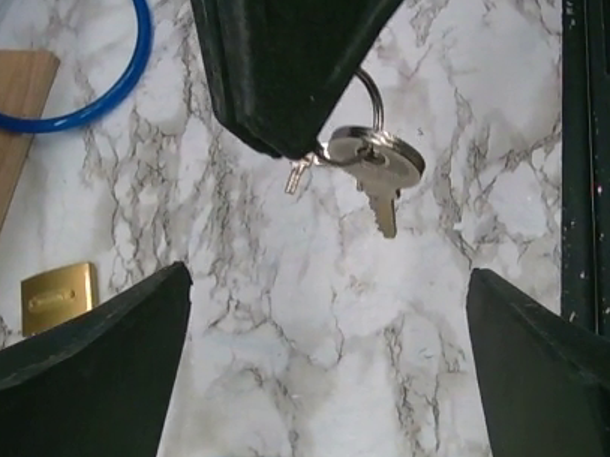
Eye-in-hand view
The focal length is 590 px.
From the lens, the spot at pixel x=153, y=238 is about 471 mm away.
The camera sees the spot at pixel x=114, y=215 at a depth of 486 mm.
Of the spot at pixel x=564, y=285 and the spot at pixel x=239, y=238, the lower depth value goes to the spot at pixel x=564, y=285.
The spot at pixel x=537, y=72 has a depth from the camera of 448 mm.
Along the camera's viewing axis, the spot at pixel x=180, y=75 is 519 mm out.
In this image, the depth of the spot at pixel x=39, y=301 is roughly 456 mm.
Taking depth into account, the spot at pixel x=114, y=215 and the spot at pixel x=564, y=285 are 348 mm apart.
